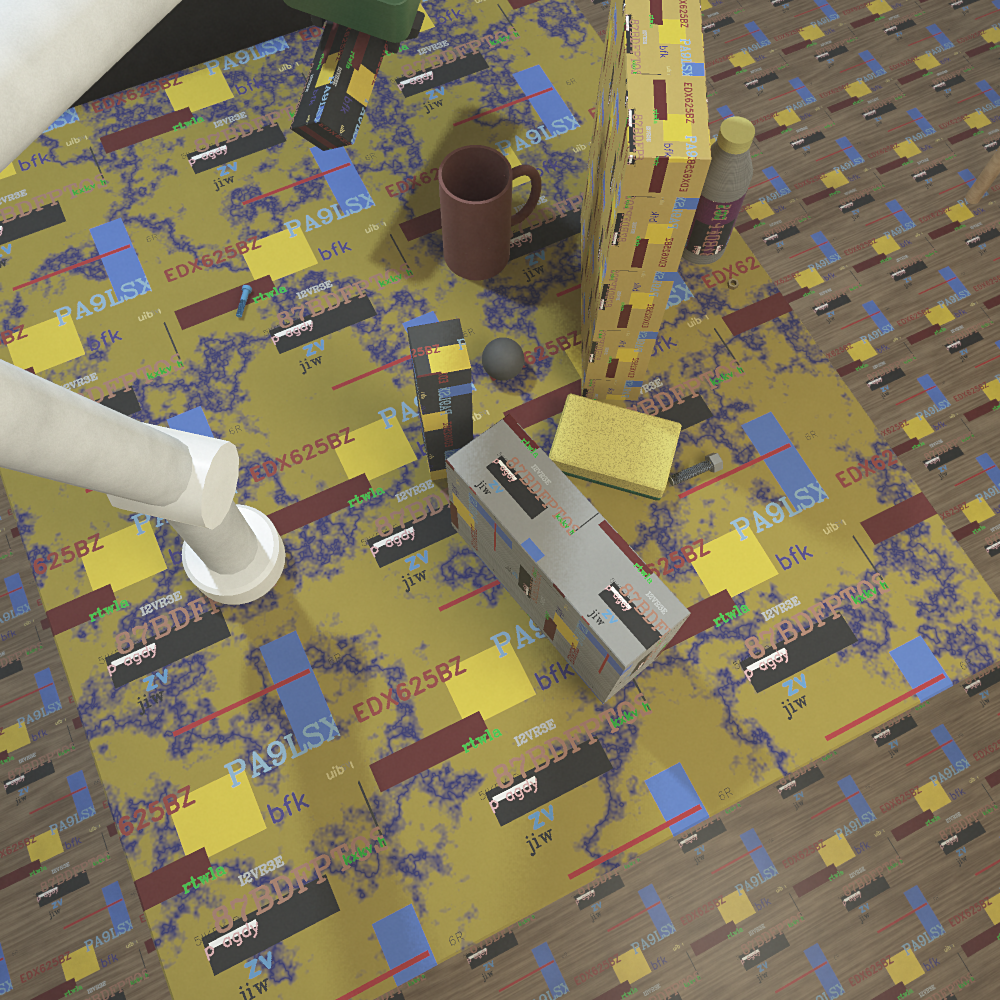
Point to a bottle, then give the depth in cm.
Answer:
[721, 192], 86.5 cm

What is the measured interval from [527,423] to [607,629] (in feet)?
0.912

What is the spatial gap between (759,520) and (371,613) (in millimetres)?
355

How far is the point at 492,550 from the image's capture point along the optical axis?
78.3 cm

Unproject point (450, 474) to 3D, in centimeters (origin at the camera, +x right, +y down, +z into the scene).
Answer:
(-3.8, -2.0, 74.0)

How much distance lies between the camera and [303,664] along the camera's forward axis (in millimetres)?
808

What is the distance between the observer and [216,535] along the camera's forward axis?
0.723 meters

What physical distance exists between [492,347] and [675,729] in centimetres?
37.5

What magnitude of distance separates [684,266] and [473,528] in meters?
0.374

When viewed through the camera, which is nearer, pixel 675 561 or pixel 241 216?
pixel 675 561

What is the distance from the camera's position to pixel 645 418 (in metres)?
0.868

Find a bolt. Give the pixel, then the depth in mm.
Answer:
[697, 469], 866 mm

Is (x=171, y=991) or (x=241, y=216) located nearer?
(x=171, y=991)

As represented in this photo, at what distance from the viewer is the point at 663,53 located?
2.093ft

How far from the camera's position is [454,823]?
761 millimetres

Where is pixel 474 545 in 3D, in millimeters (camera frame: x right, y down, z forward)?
(-22, 39, 829)

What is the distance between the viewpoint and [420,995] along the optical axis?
1.339 metres

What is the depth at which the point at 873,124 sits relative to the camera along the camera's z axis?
6.363 feet

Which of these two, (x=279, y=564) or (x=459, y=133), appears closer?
(x=279, y=564)
